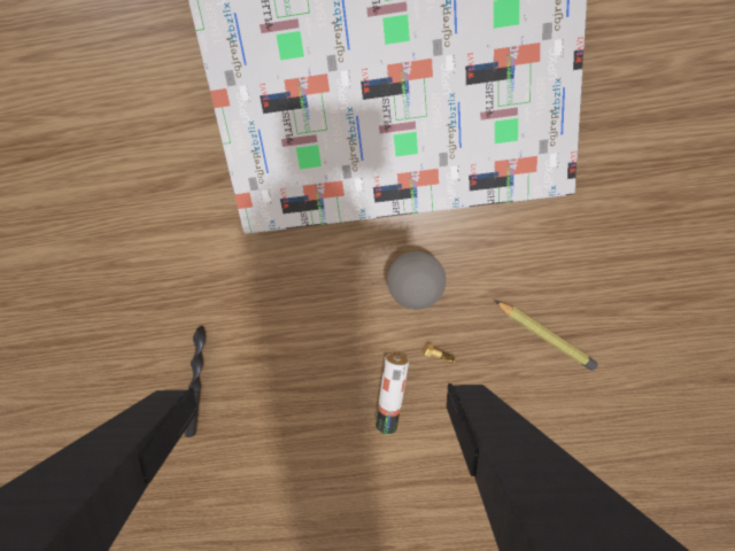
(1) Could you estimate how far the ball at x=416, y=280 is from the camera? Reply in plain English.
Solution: From where the picture was taken, the ball at x=416, y=280 is about 219 millimetres away.
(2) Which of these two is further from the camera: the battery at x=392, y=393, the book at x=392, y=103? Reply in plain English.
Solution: Of the battery at x=392, y=393 and the book at x=392, y=103, the camera is farther from the battery.
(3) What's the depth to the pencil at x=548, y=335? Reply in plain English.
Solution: The z-distance from the camera to the pencil at x=548, y=335 is 263 millimetres.
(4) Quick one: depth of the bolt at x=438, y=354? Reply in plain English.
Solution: From where the picture was taken, the bolt at x=438, y=354 is about 271 millimetres away.
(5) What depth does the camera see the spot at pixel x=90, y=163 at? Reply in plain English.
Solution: The scene depth at the spot at pixel x=90, y=163 is 238 millimetres.
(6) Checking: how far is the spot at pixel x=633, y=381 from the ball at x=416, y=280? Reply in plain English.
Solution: The spot at pixel x=633, y=381 and the ball at x=416, y=280 sit about 212 millimetres from each other.
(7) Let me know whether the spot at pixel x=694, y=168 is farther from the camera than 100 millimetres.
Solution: yes
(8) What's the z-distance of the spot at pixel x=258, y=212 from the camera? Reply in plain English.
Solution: Relative to the camera, the spot at pixel x=258, y=212 sits at a depth of 231 millimetres.
